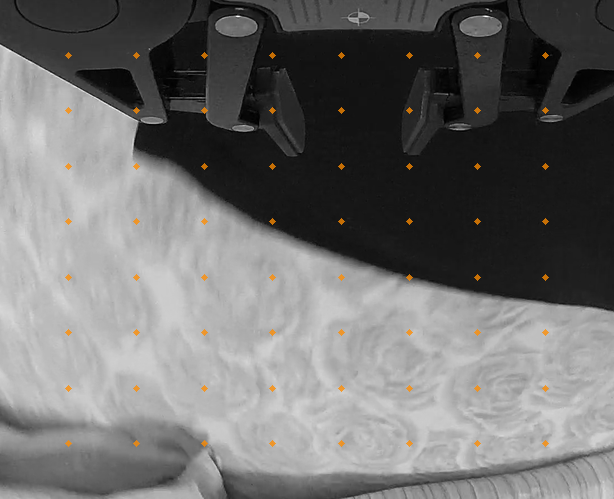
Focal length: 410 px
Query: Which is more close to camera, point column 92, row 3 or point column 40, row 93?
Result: point column 92, row 3
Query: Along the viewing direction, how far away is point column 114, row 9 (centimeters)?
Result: 5
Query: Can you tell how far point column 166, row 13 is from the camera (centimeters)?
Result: 5
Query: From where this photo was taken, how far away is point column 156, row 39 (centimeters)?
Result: 6
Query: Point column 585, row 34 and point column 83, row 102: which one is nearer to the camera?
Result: point column 585, row 34
